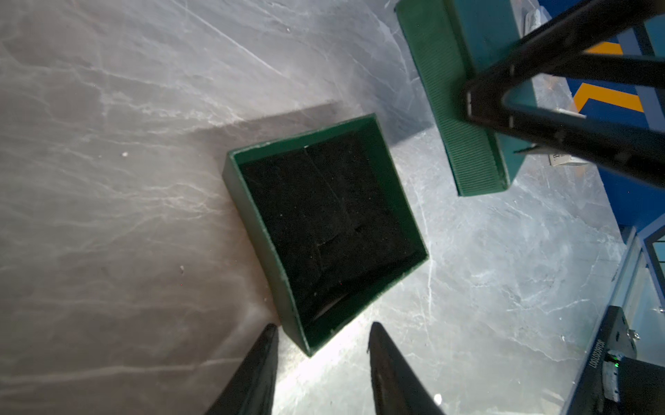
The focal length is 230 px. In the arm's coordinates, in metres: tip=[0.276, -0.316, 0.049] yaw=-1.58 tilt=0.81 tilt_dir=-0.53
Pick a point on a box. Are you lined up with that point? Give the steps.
Box: pixel (315, 187)
Spot straight below the gripper: (325, 335)
Gap right in the image ≈ 0.004 m
Gap up in the image ≈ 0.064 m
Image right, in the arm's axes = (cos(yaw), sin(yaw)) = (cos(-1.58), sin(-1.58)) = (-0.009, -1.000)
Image up, in the arm's axes = (-sin(yaw), cos(yaw)) = (1.000, -0.009)
Move = gap right × image right + gap up × image up = 0.004 × (-0.009, -1.000) + 0.064 × (1.000, -0.009) = (0.064, -0.005) m
New position = tip + move = (0.276, -0.316) + (0.064, -0.005) = (0.340, -0.321) m
Distance to move = √(0.064² + (-0.005)²) = 0.064 m
Lined up (within 0.02 m)? 0.064 ≥ 0.02, so no
